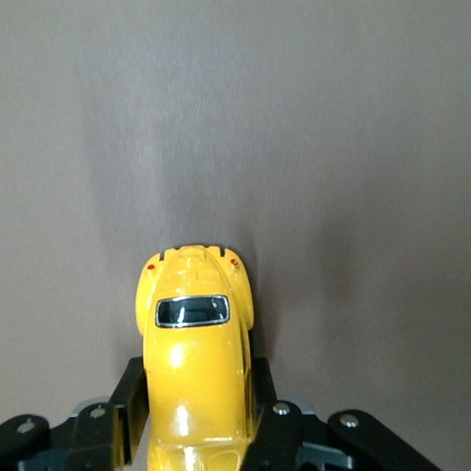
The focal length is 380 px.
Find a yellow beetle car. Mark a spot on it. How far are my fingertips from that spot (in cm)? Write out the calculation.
Where the fingertips would meet: at (200, 375), depth ≈ 16.4 cm
Yellow beetle car: at (193, 296), depth ≈ 13.1 cm
Forward = object depth − fingertip depth = 13.1 − 16.4 = -3.3 cm
Right of the fingertips ≈ 0.0 cm
Down from the fingertips ≈ -3.9 cm
Straight-line distance = √(forward² + right² + down²) = √((-3.3)² + 0.0² + (-3.9)²) = 5.1 cm
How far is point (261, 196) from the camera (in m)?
0.158
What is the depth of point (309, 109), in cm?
15.4
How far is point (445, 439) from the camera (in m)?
0.161
